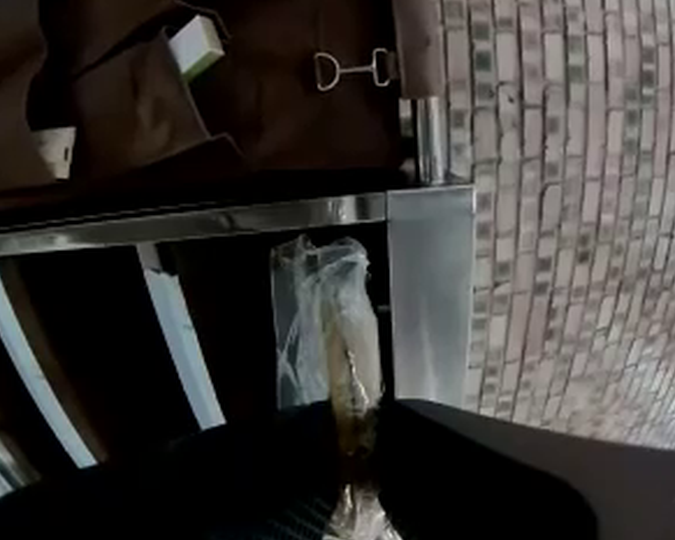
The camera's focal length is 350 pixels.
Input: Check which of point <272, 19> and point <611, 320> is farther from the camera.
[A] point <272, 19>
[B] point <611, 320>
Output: [B]
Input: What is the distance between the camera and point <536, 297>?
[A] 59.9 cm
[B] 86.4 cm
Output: [B]
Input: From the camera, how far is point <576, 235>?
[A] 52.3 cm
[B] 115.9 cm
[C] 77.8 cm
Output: [C]
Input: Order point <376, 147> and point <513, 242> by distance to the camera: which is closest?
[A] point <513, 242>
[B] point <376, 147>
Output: [B]
